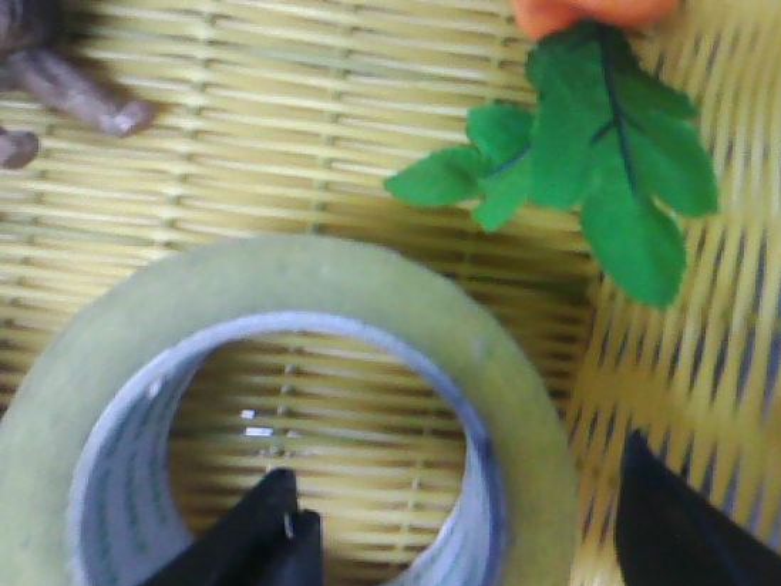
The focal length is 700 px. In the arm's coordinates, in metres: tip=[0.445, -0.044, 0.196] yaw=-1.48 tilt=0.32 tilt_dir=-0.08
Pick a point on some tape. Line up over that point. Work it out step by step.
Tape: pixel (90, 519)
Spot straight below the gripper: (450, 432)
Error right in the image ≈ -0.072 m
Error up in the image ≈ -0.005 m
Image right, in the arm's axes = (cos(yaw), sin(yaw)) = (cos(-1.48), sin(-1.48)) = (0.091, -0.996)
Image up, in the arm's axes = (-sin(yaw), cos(yaw)) = (0.996, 0.091)
Move = error right * image right + error up * image up = -0.072 * (0.091, -0.996) + (-0.005) * (0.996, 0.091) = (-0.012, 0.071) m
Goal = tip + move = (0.445, -0.044) + (-0.012, 0.071) = (0.433, 0.027) m
Length of the move = sqrt((-0.012)^2 + 0.071^2) = 0.072 m
Lined up to begin with (within 0.02 m)? 0.072 >= 0.02, so no
